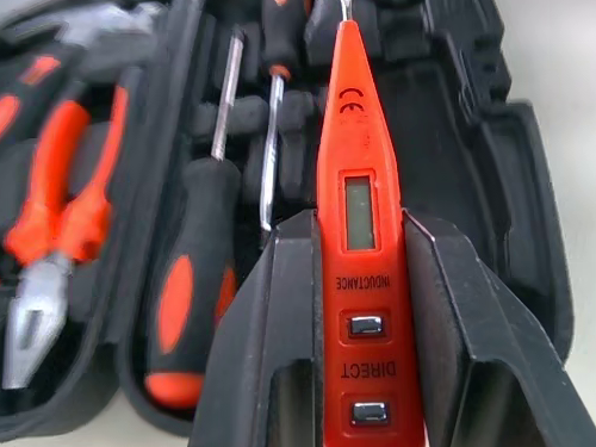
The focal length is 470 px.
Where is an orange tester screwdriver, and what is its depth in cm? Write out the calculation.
Location: (360, 215)
Endpoints: (320, 226), (401, 223)
Apparent size = √((401 − 320)² + (226 − 223)²) = 81 px
Physical size ≈ 1.5 cm
Depth = focal length × physical size ÷ apparent size = 470 × 1.5 ÷ 81 = 8.7 cm
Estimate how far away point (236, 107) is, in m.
0.205
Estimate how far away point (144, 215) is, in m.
0.179
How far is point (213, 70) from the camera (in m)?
0.228
